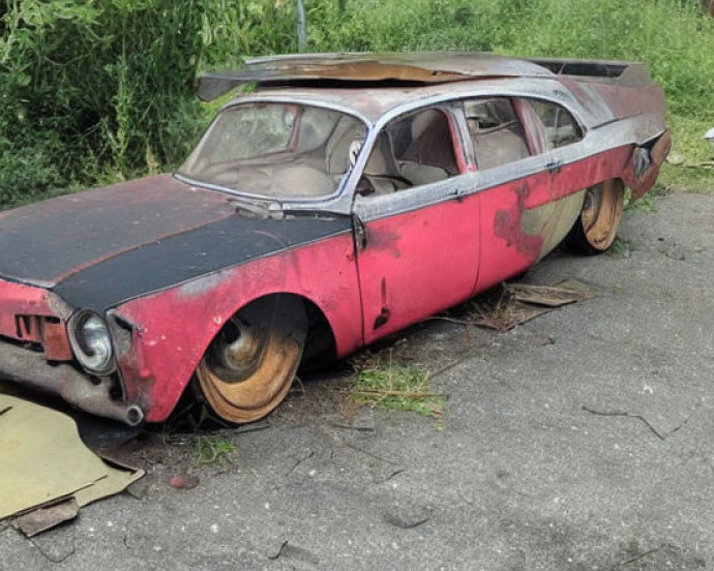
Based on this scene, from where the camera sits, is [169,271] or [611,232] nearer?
[169,271]

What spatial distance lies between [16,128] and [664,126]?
4935mm

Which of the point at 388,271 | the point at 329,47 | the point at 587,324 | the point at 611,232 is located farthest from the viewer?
the point at 329,47

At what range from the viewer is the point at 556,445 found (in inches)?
163

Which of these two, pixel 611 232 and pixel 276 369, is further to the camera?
pixel 611 232

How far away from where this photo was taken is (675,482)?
12.6 feet

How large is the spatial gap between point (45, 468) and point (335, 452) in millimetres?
1190

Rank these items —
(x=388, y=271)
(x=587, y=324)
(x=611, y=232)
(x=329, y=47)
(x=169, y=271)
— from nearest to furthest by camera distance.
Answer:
(x=169, y=271), (x=388, y=271), (x=587, y=324), (x=611, y=232), (x=329, y=47)

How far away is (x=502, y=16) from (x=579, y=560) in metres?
11.6

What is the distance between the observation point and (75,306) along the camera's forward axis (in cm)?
360

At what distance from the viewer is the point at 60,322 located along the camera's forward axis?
146 inches

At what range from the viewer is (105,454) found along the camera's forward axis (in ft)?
12.6

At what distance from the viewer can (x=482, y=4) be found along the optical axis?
14.2m

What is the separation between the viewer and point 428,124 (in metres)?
5.05

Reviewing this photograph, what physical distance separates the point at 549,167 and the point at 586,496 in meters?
2.34

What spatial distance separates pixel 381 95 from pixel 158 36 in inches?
122

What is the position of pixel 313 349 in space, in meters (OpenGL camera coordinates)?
(-0.21, -0.30, -4.47)

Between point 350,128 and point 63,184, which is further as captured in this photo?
point 63,184

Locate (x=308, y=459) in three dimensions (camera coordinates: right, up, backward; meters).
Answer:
(-0.20, -0.73, -3.97)

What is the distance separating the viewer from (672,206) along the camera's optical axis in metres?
8.07

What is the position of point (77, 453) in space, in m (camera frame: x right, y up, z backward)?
(-1.13, -0.68, -3.76)

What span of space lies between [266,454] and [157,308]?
84 cm

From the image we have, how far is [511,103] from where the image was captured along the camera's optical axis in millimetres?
5449
